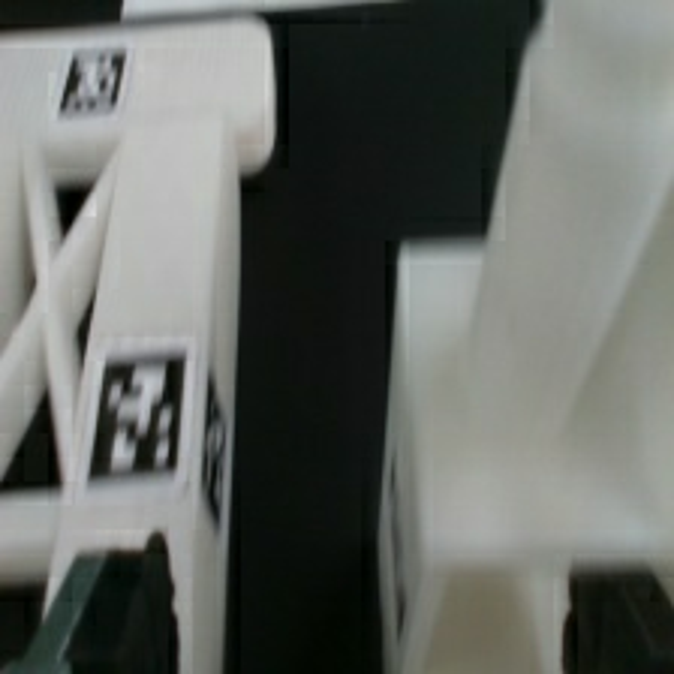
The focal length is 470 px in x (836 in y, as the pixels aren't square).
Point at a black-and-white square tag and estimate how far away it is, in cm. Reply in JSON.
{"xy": [142, 398], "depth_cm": 11.4}
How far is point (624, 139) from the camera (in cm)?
4.7
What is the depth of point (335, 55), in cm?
20.6
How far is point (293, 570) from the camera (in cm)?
12.9
